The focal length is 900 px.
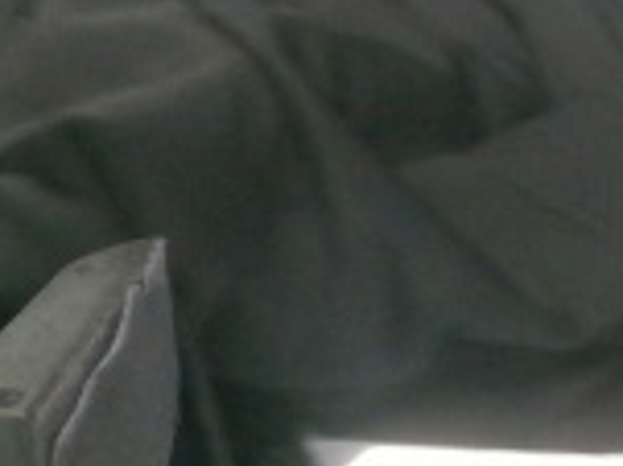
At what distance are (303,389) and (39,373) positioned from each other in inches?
3.73

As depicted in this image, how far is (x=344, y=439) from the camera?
0.558 feet

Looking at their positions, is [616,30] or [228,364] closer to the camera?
[228,364]

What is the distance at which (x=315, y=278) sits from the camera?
0.170 meters

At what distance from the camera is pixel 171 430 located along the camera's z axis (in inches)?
4.27

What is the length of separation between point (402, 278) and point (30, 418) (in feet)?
0.368

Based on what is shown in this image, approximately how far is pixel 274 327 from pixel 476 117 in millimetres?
81

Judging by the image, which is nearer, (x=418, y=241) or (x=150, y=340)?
(x=150, y=340)

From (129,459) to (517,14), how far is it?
7.26 inches

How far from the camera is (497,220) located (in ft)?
0.633

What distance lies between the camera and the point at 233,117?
0.172 m

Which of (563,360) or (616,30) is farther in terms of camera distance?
(616,30)

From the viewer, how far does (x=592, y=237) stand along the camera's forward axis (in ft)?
0.634

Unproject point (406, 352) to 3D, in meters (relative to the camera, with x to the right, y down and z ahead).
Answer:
(0.018, 0.023, 0.171)

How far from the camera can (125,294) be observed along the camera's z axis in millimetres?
92

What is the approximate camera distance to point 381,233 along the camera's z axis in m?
0.177

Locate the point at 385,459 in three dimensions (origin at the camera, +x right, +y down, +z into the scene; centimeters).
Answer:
(1.4, 4.3, 16.9)
